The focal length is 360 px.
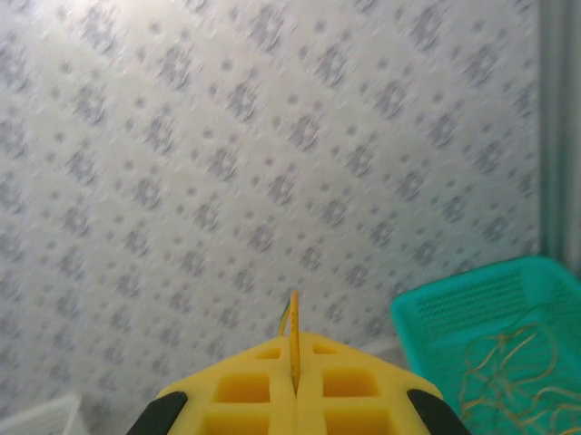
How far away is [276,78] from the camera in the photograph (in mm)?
426

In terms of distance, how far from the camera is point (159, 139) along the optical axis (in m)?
0.453

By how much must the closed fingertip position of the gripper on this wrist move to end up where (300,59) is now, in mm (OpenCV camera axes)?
(9, -223, 324)

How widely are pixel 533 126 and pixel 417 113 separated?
0.547 feet

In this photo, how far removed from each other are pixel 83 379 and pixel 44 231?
33.4 centimetres

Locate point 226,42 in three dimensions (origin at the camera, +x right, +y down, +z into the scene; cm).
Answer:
(-7.5, -20.1, 40.3)

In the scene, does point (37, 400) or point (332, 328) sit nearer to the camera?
point (332, 328)

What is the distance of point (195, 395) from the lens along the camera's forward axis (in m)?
0.063

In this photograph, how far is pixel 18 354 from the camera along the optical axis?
626 mm

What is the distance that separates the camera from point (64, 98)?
16.55 inches

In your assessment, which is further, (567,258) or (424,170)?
(567,258)

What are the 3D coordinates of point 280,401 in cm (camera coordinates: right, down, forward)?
(-0.2, 3.2, 6.1)

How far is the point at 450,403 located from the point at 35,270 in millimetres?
662

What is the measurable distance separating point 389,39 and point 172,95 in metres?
0.266

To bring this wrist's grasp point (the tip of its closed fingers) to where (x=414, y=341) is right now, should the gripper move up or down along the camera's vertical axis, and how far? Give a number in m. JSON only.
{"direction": "down", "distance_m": 0.161}

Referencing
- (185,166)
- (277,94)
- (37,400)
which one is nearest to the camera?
(277,94)

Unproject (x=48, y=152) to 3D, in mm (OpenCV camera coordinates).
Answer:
(-313, -84, 452)

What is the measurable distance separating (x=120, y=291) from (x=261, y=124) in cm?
35.8

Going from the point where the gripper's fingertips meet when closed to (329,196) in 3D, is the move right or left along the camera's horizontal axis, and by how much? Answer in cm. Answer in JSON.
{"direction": "right", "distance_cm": 5.4}

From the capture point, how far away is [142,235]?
521mm

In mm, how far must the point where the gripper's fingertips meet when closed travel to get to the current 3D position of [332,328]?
581

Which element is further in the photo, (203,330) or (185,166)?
(203,330)

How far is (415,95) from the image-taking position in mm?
447

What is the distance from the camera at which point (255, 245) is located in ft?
1.782

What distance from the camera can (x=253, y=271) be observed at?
1.863ft

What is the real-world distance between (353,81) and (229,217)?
0.824 ft

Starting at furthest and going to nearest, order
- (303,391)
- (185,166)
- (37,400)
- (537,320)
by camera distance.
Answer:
(37,400), (537,320), (185,166), (303,391)
